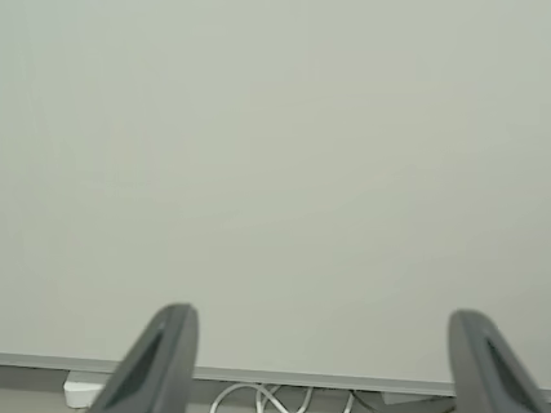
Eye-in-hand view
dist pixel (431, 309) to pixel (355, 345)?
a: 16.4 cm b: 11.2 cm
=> b
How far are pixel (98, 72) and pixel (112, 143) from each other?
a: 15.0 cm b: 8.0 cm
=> b
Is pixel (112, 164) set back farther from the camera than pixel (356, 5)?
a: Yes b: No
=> a
